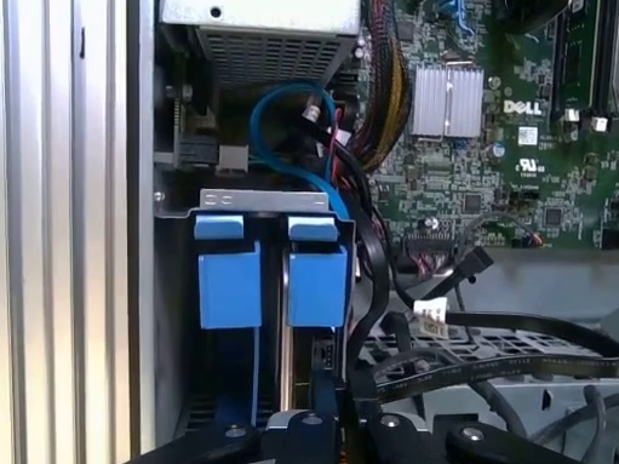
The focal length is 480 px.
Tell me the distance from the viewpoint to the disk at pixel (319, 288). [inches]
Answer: roughly 6.6 inches
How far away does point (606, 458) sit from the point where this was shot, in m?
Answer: roughly 0.218 metres
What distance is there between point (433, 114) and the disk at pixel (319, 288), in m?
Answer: roughly 0.175 metres
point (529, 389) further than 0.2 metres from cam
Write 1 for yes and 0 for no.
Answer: 1
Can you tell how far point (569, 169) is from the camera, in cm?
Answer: roughly 32.1 centimetres
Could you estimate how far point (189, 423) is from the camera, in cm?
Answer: roughly 23.5 centimetres
